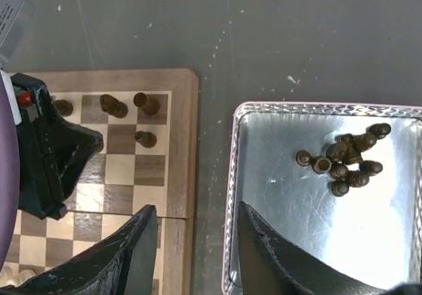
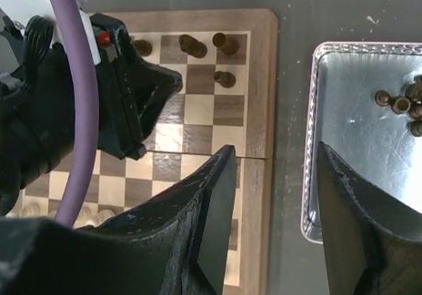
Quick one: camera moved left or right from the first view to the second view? Left.
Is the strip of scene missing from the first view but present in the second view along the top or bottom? Bottom.
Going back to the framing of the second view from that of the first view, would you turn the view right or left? Left.
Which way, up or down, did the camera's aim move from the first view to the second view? Down.
